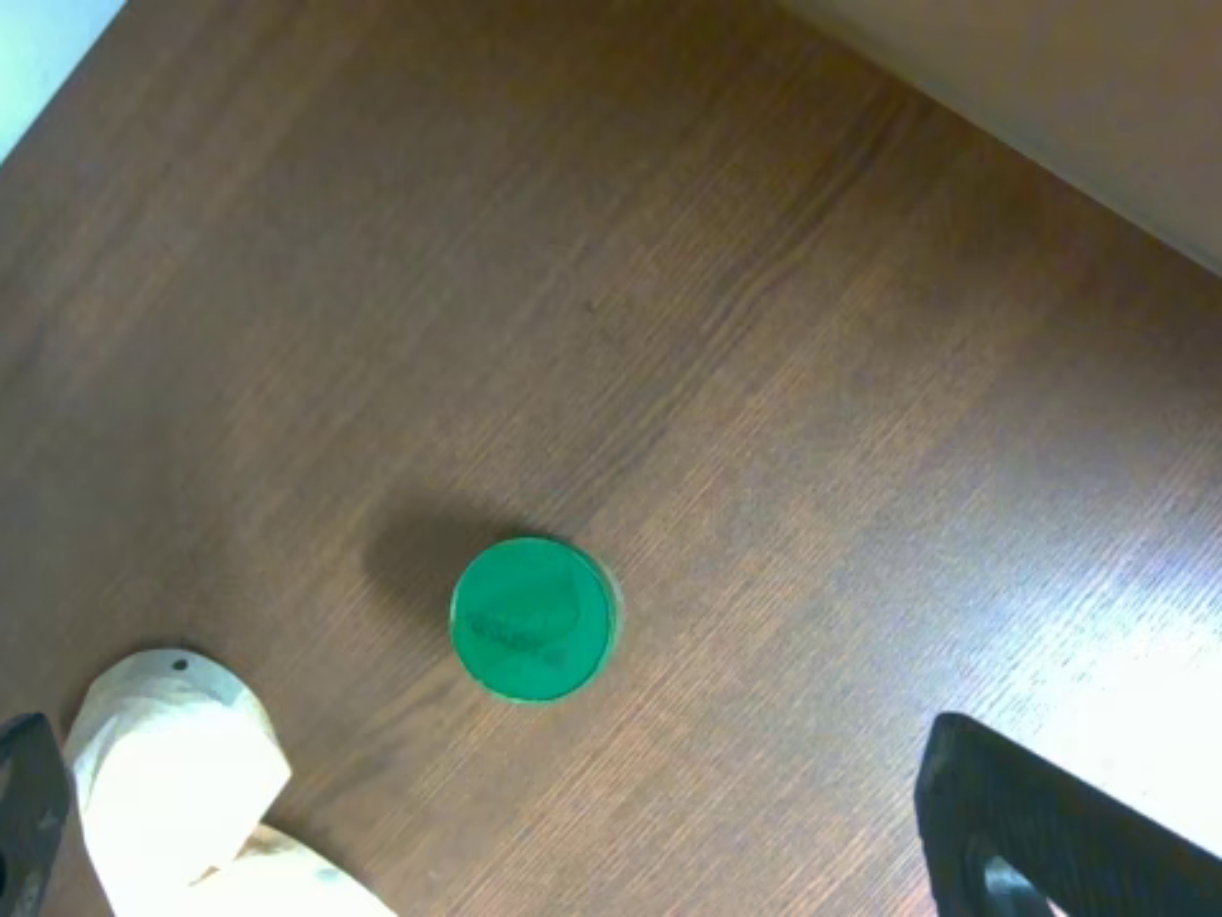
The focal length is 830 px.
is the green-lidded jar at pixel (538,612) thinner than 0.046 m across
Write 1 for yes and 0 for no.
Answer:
0
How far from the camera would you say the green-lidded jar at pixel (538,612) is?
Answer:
0.331 m
